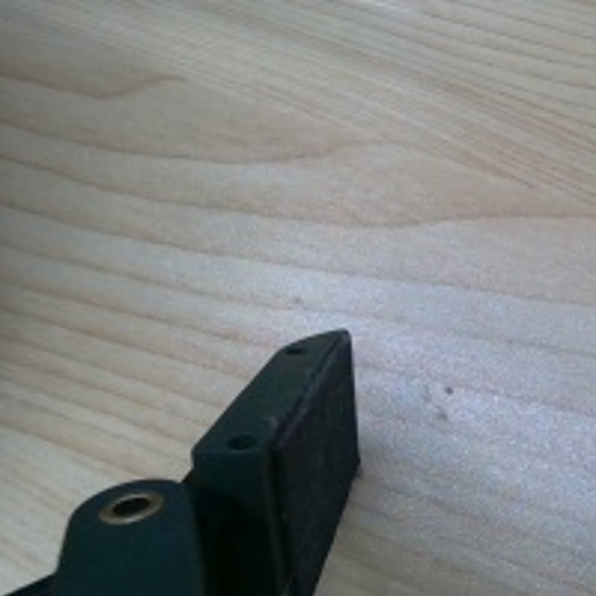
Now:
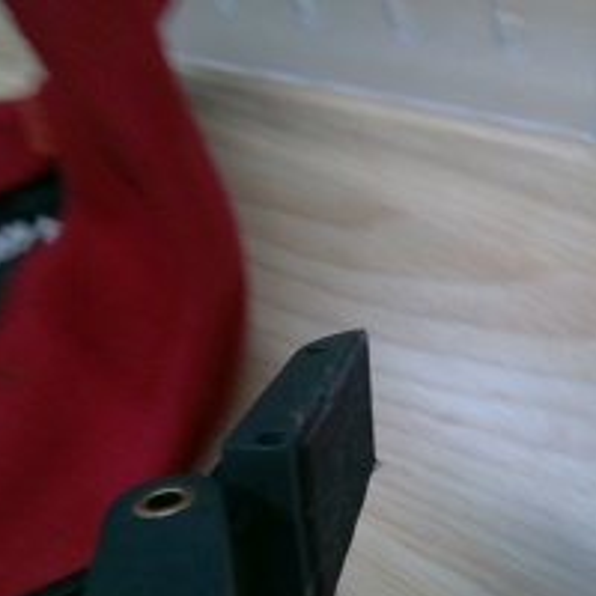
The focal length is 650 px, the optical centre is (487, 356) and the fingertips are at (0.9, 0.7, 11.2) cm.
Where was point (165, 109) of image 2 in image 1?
out of view
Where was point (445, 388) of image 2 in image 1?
[224, 297]
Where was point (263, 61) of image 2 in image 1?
out of view
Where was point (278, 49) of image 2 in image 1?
out of view
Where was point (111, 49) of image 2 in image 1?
out of view
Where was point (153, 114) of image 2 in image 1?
out of view
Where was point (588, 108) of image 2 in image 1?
out of view
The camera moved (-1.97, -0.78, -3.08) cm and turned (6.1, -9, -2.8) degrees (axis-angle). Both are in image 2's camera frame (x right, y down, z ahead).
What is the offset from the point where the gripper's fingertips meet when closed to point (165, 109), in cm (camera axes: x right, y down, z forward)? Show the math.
In image 1: out of view, so can't triangulate
Depth by eye ≈ 17.6 cm
Right of the camera = (x − centre x) × depth / focal length = (165 − 487) × 17.6 / 650 = -8.7 cm
Down from the camera = (y − centre y) × depth / focal length = (109 − 356) × 17.6 / 650 = -6.7 cm
Offset = (right, down, depth) − fingertips = (-8.7, -6.7, 17.6) − (0.9, 0.7, 11.2) = (-9.6, -7.4, 6.4) cm
Between the fingers? no
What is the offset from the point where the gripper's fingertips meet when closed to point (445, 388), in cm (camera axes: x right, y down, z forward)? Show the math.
In image 1: (224, 297)
Lens distortion: small
Corrected for the turn = (224, 297) rotated by (-6.1, 9, 2.8) degrees = (339, 358)
Disparity in x = 339 − 445 = -106 px
Pixels from centre = 339 − 487 = -148 px
Depth = (focal length × move right − pixels from centre × move ahead) / disparity = (650 × (-1.97) − (-148) × (-3.08)) / (-106) = (-1280.5 − 455.84) / (-106) = -1736.34 / (-106) = 16.4 cm
Right of the camera = (x − centre x) × depth / focal length = (445 − 487) × 16.4 / 650 = -1.1 cm
Down from the camera = (y − centre y) × depth / focal length = (388 − 356) × 16.4 / 650 = 0.8 cm
Offset = (right, down, depth) − fingertips = (-1.1, 0.8, 16.4) − (0.9, 0.7, 11.2) = (-2.0, 0.1, 5.2) cm
Between the fingers? no
